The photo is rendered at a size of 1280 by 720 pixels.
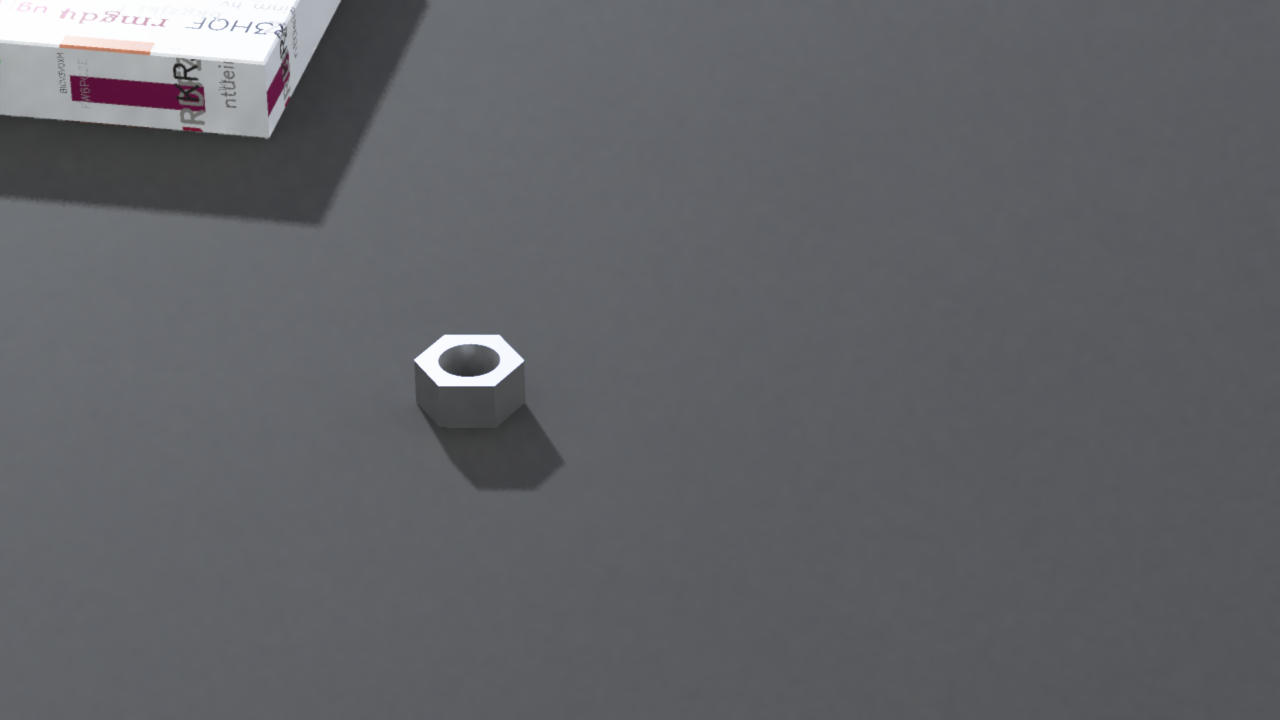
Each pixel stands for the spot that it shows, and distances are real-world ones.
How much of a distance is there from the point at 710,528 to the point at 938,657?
0.080 meters

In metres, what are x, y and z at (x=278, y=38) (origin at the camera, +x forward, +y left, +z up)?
(1.397, 0.107, 0.095)

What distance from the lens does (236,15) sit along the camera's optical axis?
55.42 inches

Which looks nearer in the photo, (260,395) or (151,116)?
(260,395)

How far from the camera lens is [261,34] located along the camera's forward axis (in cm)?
139.7

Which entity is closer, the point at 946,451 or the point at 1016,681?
the point at 1016,681

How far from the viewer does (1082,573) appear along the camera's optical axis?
120.3 cm

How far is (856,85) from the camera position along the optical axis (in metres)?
1.421

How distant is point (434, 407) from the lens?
1.263 m

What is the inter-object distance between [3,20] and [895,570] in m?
0.360

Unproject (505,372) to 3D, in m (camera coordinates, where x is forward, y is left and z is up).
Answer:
(1.261, 0.036, -0.003)

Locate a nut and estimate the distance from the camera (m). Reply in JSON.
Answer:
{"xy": [469, 381], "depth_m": 1.258}

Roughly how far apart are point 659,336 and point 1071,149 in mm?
159

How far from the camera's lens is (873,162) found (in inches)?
54.39

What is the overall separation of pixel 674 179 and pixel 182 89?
0.489ft

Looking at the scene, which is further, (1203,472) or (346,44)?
(346,44)

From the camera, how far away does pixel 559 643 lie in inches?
46.43

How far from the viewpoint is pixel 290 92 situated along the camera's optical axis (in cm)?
141.6
